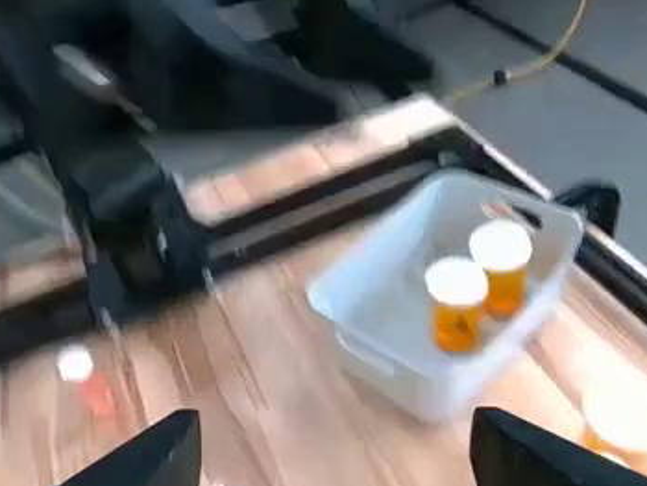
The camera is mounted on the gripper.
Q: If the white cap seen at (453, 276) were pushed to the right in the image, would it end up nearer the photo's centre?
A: No.
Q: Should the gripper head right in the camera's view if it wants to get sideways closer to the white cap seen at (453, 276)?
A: Yes.
